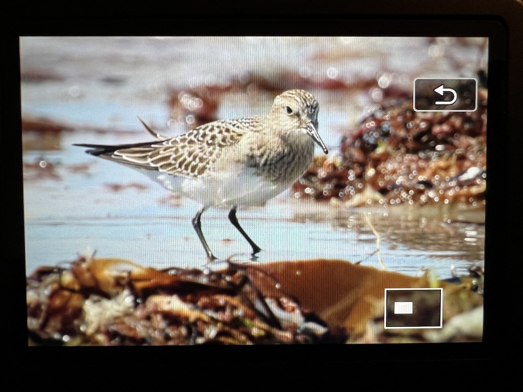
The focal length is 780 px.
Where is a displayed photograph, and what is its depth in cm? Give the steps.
Position in the image: (254, 190)
Opposite edges: (25, 190), (483, 190)
Size in pixels = 483 - 25 = 458 px
True size ≈ 6.3 cm
Depth = focal length · true size / size in pixels = 780 · 6.3 / 458 = 10.7 cm
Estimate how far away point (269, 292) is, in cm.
10.7
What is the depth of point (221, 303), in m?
0.107
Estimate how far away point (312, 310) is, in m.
0.108
